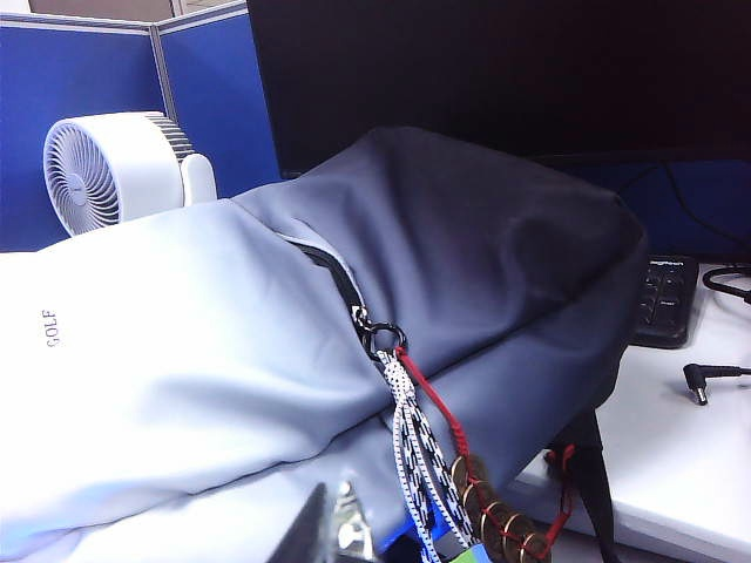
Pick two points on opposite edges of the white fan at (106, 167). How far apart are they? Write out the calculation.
Actual span ≈ 22.8 cm
Opposite edges: (45, 183), (191, 146)
Apparent span = √((191 − 45)² + (183 − 146)²) = 151 px
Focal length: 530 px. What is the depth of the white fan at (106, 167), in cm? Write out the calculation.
Depth = focal length × actual span / apparent span = 530 × 22.8 / 151 = 80.0 cm
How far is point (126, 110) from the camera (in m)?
0.985
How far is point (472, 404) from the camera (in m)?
0.267
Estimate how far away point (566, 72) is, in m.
0.512
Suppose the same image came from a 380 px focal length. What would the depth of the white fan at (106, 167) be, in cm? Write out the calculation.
Depth = focal length × actual span / apparent span = 380 × 22.8 / 151 = 57.4 cm
